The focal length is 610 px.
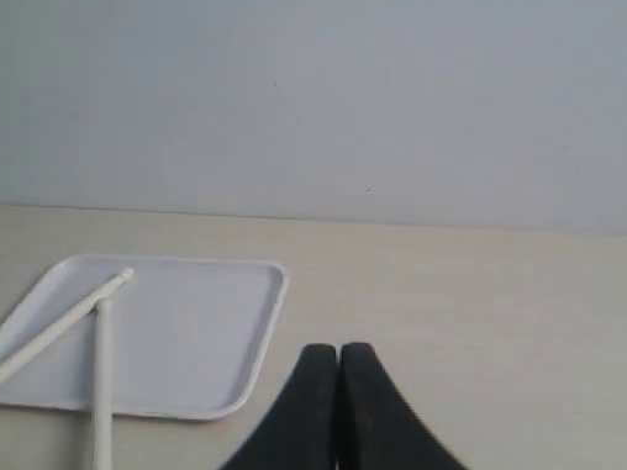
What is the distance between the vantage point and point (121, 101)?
2.233 feet

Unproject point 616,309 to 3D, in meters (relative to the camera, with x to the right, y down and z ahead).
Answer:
(0.279, 0.068, 0.557)

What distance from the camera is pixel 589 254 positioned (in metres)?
0.621

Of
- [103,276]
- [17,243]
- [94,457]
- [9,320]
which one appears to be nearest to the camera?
[94,457]

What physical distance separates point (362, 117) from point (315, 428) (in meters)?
0.564

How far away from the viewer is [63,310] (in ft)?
2.073

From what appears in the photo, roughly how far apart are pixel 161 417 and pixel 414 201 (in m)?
0.344

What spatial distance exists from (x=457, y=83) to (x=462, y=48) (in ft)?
0.113

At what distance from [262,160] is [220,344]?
0.729 feet

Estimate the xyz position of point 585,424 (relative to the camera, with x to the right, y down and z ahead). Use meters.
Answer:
(0.207, 0.145, 0.464)

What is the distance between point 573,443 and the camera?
452mm

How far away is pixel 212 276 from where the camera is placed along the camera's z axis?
25.51 inches

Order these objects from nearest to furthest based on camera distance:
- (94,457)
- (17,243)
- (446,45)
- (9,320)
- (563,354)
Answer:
(94,457)
(563,354)
(446,45)
(9,320)
(17,243)

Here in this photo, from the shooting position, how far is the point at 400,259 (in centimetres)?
64.4

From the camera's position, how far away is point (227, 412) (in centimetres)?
49.7

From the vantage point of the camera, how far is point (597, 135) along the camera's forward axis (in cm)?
58.2

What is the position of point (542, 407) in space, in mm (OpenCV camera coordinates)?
(180, 136, 480)

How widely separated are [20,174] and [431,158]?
51.1 cm

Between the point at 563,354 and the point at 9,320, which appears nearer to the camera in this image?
the point at 563,354

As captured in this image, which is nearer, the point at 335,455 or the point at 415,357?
the point at 335,455

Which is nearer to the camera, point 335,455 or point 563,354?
point 335,455

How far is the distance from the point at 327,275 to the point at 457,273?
5.25 inches

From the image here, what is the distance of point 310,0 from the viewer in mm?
566
